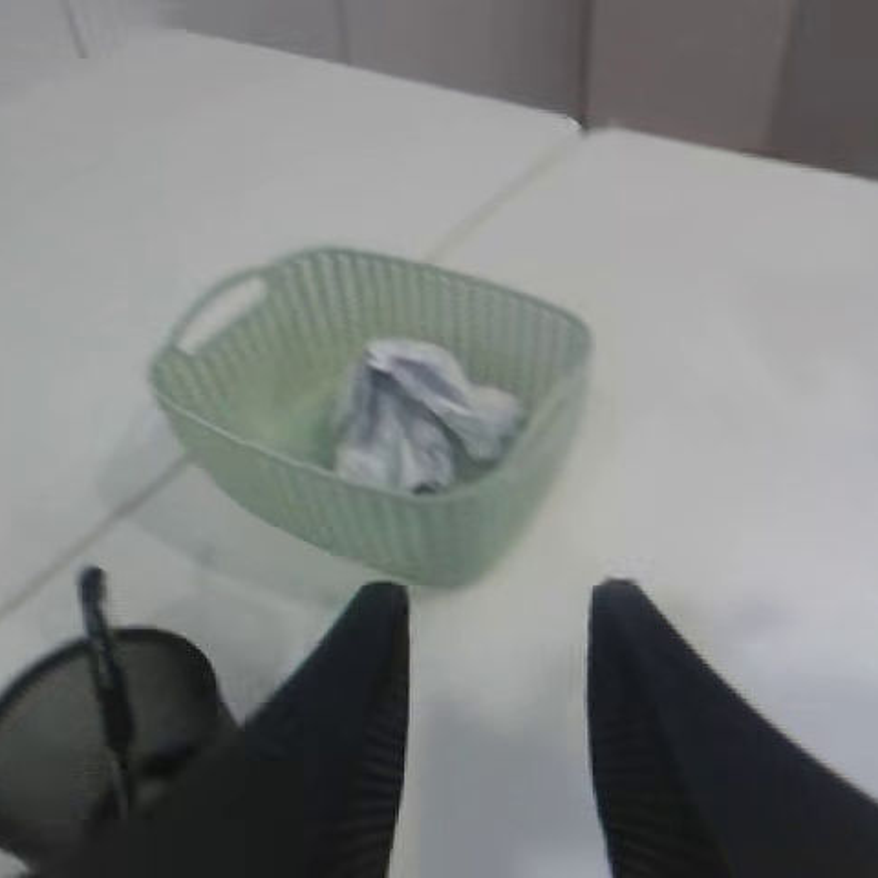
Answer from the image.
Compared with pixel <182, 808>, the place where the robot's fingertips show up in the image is higher.
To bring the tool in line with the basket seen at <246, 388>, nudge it left.
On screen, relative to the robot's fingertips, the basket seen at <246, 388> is higher.
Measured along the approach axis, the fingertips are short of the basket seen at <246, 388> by 15.6 inches.
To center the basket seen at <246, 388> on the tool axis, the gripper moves 5.6 inches to the left and 4.2 inches down.
